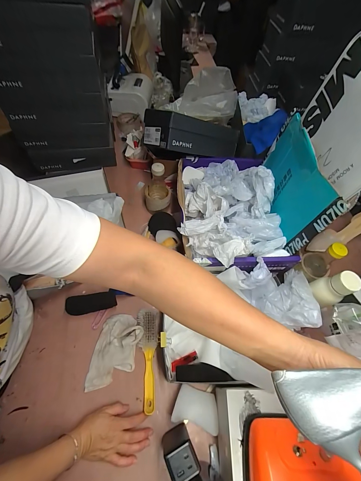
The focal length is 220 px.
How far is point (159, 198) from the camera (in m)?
0.737
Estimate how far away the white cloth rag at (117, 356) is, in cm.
55.6
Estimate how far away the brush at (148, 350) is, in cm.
56.3
